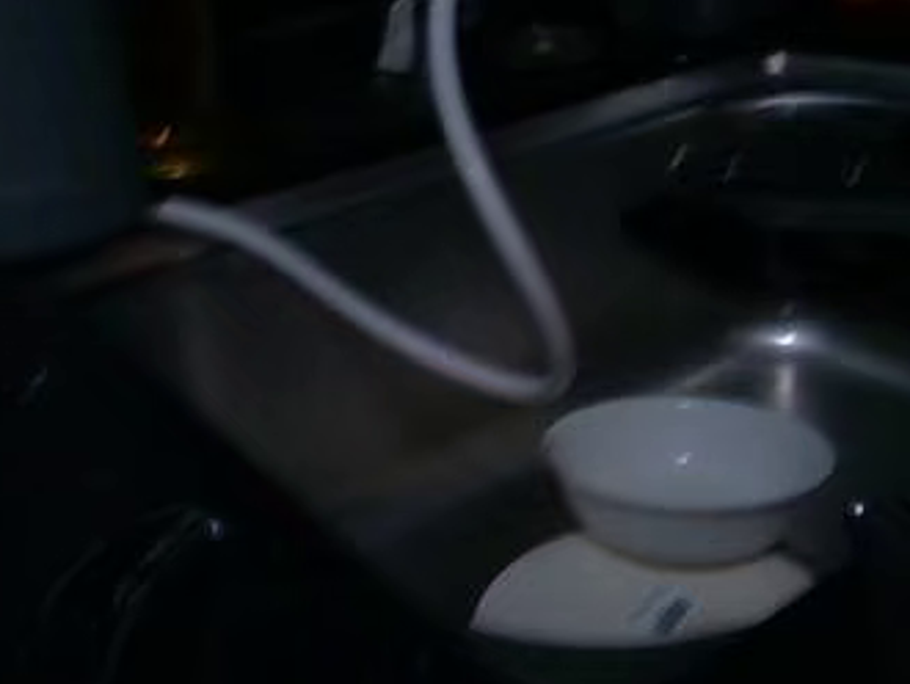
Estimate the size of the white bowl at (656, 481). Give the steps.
Physical size ≈ 13.4 cm
Edges: (561, 481), (823, 481)
Apparent size = 823 - 561 = 262 px
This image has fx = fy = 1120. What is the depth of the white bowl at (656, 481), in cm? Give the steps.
Depth = focal length × physical size / apparent size = 1120 × 13.4 / 262 = 57.3 cm
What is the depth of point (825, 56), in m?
0.734
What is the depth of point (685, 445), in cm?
61.2
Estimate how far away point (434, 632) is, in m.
0.241
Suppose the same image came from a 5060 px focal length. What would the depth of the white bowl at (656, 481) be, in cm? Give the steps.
Depth = focal length × physical size / apparent size = 5060 × 13.4 / 262 = 258.8 cm
